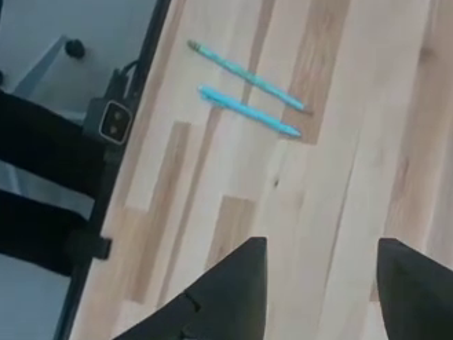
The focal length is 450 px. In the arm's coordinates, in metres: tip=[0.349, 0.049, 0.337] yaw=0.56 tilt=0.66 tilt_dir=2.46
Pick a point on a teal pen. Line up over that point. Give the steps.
Teal pen: at (214, 97)
Spot straight below the gripper: (375, 286)
Offset right in the image ≈ -0.176 m
Offset up in the image ≈ 0.216 m
Image right, in the arm's axes = (cos(yaw), sin(yaw)) = (cos(0.56), sin(0.56)) = (0.847, 0.531)
Image up, in the arm's axes = (-sin(yaw), cos(yaw)) = (-0.531, 0.847)
Move = offset right × image right + offset up × image up = -0.176 × (0.847, 0.531) + 0.216 × (-0.531, 0.847) = (-0.264, 0.089) m
Target = tip + move = (0.349, 0.049) + (-0.264, 0.089) = (0.085, 0.138) m
Distance to move = √((-0.264)² + 0.089²) = 0.279 m
Lined up before moving (within 0.02 m)? 0.279 ≥ 0.02, so no
